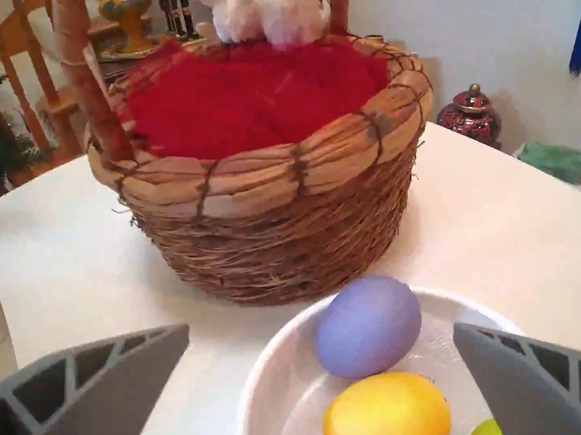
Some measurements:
(1) Is the width of the purple egg near x=369, y=325 shorter than 1.5 in?
Solution: No
(2) On screen, must the purple egg near x=369, y=325 move down or up to reach the yellow egg near x=386, y=422?
Solution: Down
